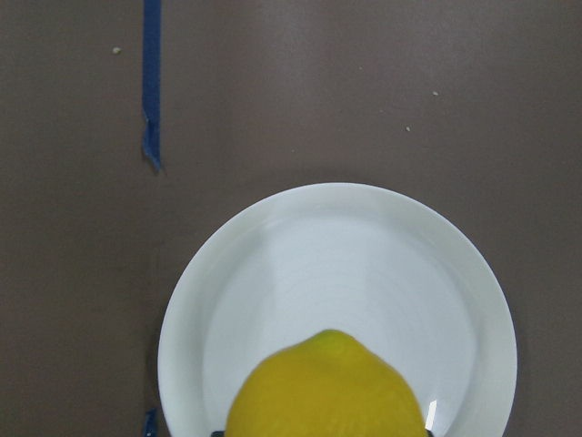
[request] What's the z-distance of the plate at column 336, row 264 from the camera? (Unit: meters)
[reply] 0.233 meters
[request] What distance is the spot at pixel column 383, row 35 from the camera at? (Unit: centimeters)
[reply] 24.9 centimeters
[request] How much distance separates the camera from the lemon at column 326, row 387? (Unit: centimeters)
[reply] 16.5 centimeters
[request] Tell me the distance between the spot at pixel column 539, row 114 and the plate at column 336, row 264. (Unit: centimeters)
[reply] 15.3 centimeters
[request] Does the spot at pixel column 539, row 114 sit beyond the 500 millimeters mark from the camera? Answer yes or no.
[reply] no
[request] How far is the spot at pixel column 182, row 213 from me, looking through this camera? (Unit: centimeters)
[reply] 23.3 centimeters
